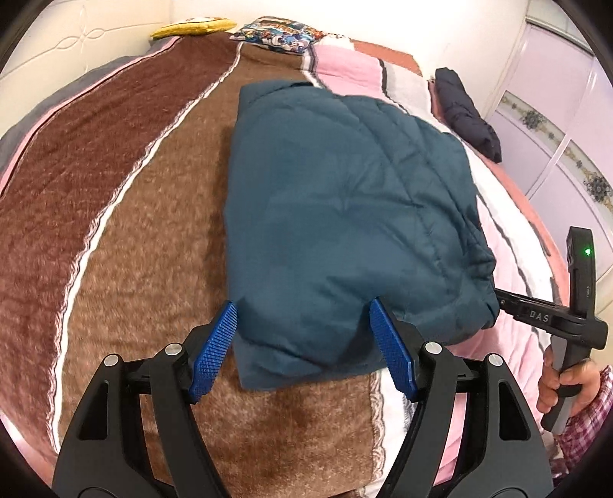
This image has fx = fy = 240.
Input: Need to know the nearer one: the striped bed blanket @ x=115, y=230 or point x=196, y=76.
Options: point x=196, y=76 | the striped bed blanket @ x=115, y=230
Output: the striped bed blanket @ x=115, y=230
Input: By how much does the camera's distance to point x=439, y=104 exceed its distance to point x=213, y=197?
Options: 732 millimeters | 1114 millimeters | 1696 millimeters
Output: 732 millimeters
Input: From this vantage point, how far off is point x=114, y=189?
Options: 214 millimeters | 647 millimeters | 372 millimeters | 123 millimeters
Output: 214 millimeters
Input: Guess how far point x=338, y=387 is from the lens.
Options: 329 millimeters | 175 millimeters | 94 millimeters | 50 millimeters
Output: 175 millimeters
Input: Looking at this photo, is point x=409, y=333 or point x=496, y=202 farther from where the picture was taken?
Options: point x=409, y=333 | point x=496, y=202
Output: point x=496, y=202
